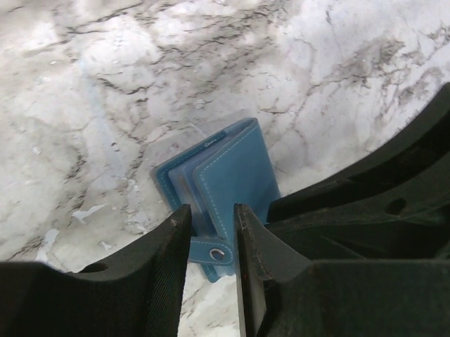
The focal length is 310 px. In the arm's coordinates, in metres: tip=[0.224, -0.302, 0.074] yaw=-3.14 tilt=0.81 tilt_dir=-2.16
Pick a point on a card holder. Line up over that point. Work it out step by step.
Card holder: pixel (219, 175)
Where the gripper would land: (173, 186)
Offset right in the image ≈ 0.020 m
Offset up in the image ≈ 0.009 m
Image right, in the arm's axes = (cos(yaw), sin(yaw)) = (cos(-3.14), sin(-3.14)) = (-1.000, -0.002)
Image up, in the arm's axes = (-sin(yaw), cos(yaw)) = (0.002, -1.000)
Move = offset right * image right + offset up * image up = 0.020 * (-1.000, -0.002) + 0.009 * (0.002, -1.000) = (-0.020, -0.009) m
New position = tip + move = (0.224, -0.302) + (-0.020, -0.009) = (0.204, -0.311) m
Distance to move = sqrt((-0.020)^2 + (-0.009)^2) = 0.022 m
Lined up before moving (within 0.02 m)? 0.022 >= 0.02, so no
